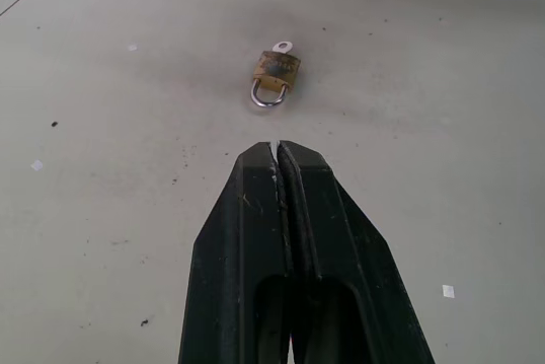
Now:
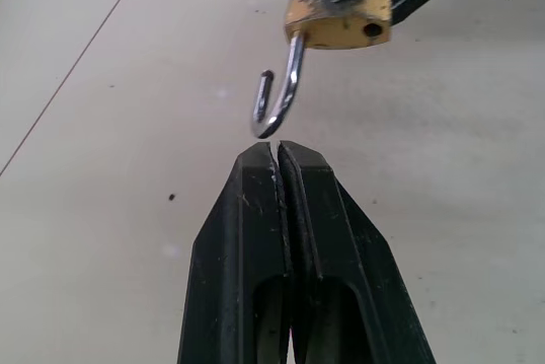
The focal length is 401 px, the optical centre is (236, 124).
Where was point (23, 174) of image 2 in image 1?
out of view
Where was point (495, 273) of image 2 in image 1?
hidden
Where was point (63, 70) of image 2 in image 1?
[2, 8]
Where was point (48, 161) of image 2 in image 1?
out of view
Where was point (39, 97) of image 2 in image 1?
out of view
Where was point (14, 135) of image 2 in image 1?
out of view
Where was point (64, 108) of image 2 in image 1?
out of view
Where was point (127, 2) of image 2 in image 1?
out of view
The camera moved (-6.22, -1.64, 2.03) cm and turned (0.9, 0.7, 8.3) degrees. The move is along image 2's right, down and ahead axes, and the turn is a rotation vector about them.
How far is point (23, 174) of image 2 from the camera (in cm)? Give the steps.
Same point in image 1: out of view, so can't triangulate
Estimated depth ≈ 19.3 cm
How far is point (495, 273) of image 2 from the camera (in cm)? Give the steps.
Same point in image 1: hidden, so can't triangulate
Estimated depth ≈ 14.8 cm
